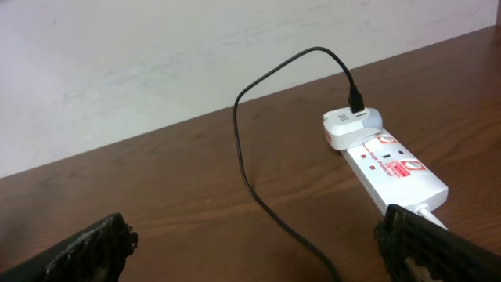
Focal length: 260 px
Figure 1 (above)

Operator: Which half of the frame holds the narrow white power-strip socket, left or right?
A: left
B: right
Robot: B
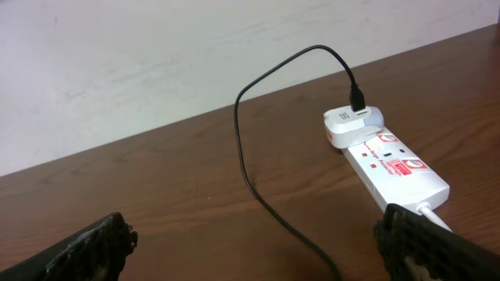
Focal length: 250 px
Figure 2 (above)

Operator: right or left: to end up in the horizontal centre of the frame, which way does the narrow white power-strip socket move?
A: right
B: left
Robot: B
